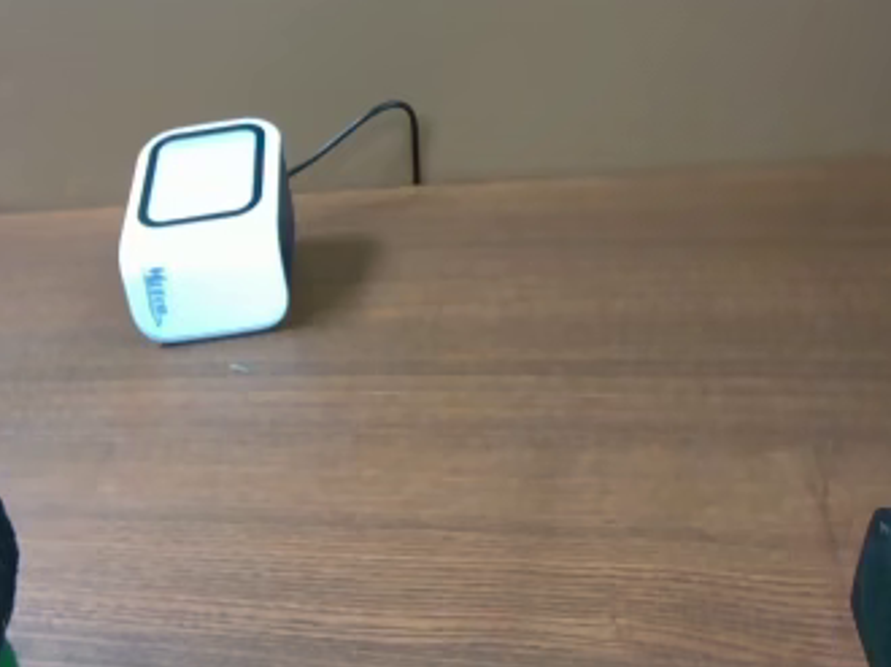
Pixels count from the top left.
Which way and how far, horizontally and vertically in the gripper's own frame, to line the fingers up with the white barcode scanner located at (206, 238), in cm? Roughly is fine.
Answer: 13 centimeters to the left, then 13 centimeters down
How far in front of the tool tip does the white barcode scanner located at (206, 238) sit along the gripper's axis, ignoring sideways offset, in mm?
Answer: About 357 millimeters
